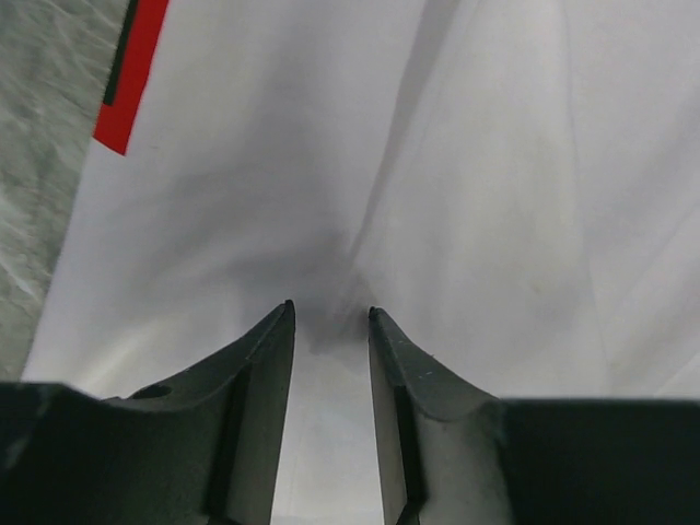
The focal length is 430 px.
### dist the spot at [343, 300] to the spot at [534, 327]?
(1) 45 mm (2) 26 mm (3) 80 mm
3

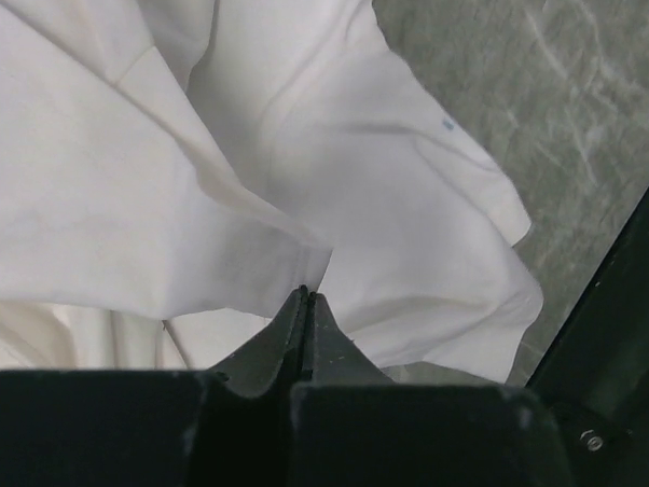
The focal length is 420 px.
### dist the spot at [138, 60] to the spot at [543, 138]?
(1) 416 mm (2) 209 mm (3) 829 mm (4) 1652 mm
2

